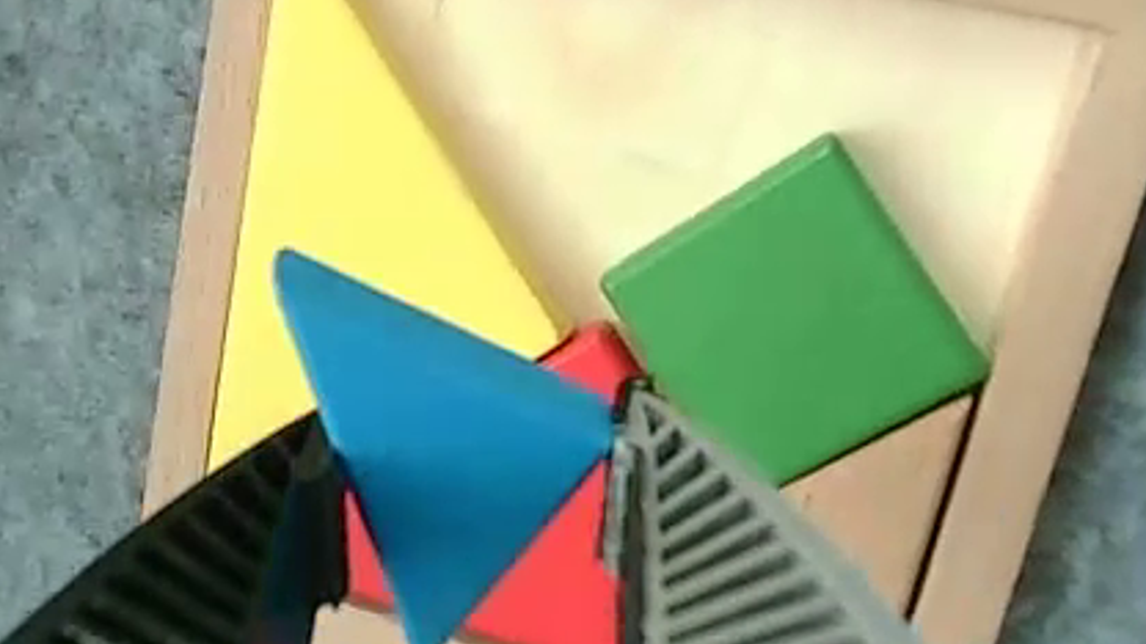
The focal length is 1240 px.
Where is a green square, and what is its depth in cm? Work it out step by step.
Location: (786, 315)
Endpoints: (716, 205), (863, 441)
Size in pixels = √((863 − 716)² + (441 − 205)²) = 278 px
True size ≈ 3.6 cm
Distance = focal length × true size ÷ size in pixels = 1240 × 3.6 ÷ 278 = 16.1 cm
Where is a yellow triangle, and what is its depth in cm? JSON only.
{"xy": [356, 191], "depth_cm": 17.4}
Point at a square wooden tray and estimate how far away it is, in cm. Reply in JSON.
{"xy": [1006, 111], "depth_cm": 15.4}
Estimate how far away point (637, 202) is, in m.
0.17
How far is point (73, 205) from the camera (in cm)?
20.0
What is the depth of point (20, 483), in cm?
21.3
